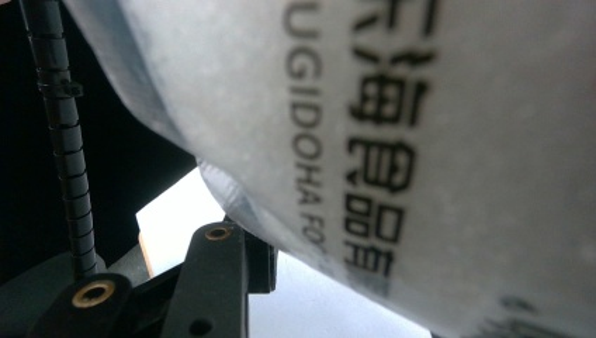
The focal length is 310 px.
distance camera pixel (184, 234)
A. 32.3 cm
B. 64.9 cm
C. 130.6 cm

A

distance camera pixel (20, 290)
A. 33.5 cm
B. 22.6 cm
C. 15.2 cm
D. 10.2 cm

B

distance camera pixel (24, 304)
A. 21.6 cm
B. 12.2 cm

A

distance camera pixel (28, 286)
A. 22.7 cm
B. 10.4 cm
C. 4.7 cm
D. 49.8 cm

A

distance camera pixel (45, 275)
A. 42.7 cm
B. 78.3 cm
C. 143.3 cm
D. 23.3 cm

D

distance camera pixel (30, 285)
A. 22.8 cm
B. 7.4 cm
C. 40.2 cm
D. 12.9 cm

A

dist pixel (45, 275) to pixel (184, 234)?
A. 11.7 cm
B. 2.7 cm
C. 5.6 cm
D. 1.3 cm

A

